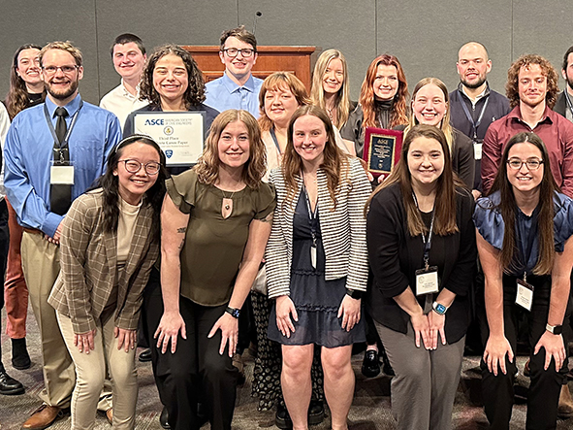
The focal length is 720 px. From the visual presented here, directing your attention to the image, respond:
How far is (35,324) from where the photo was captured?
16.9ft

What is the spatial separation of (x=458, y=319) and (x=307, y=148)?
900mm

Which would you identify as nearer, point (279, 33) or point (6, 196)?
point (6, 196)

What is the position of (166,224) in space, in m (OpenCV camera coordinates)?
(-0.44, 0.04, 2.82)

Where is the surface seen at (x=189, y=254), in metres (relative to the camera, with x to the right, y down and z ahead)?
(-0.36, 0.15, 2.86)

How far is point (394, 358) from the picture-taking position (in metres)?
2.77

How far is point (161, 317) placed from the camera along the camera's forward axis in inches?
115

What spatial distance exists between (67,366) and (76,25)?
416cm

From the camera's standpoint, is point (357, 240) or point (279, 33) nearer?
point (357, 240)

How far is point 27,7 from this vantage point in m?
6.80

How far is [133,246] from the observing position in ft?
9.36

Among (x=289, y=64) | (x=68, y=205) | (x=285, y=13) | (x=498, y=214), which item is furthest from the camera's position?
(x=285, y=13)

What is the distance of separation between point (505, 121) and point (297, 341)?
5.26ft

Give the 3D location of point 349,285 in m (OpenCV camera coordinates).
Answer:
(0.25, 0.28, 2.85)

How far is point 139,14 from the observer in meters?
6.67

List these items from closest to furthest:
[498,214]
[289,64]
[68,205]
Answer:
[498,214] < [68,205] < [289,64]

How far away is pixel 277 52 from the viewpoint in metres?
5.31

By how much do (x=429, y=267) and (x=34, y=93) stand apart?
8.05ft

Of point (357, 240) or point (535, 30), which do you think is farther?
point (535, 30)

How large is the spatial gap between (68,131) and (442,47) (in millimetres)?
4039

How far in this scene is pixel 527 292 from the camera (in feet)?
8.91

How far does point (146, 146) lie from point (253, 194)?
43 cm

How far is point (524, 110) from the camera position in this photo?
3.48 metres
